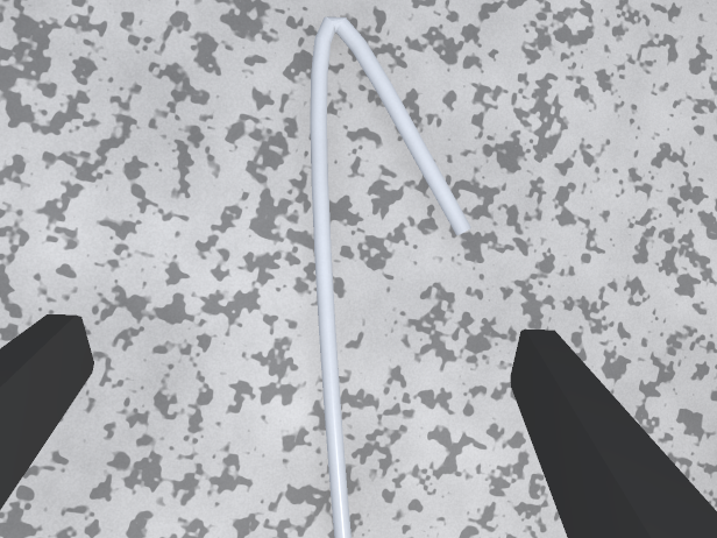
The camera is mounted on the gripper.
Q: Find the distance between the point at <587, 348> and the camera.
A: 18 centimeters.
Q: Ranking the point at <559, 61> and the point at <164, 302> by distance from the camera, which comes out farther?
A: The point at <559, 61>.
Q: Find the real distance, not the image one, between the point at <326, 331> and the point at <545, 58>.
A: 13 centimeters.
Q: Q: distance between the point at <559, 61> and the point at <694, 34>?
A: 6 centimeters.
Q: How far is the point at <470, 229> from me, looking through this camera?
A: 17 centimeters.
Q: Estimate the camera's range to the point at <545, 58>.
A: 18 centimeters.
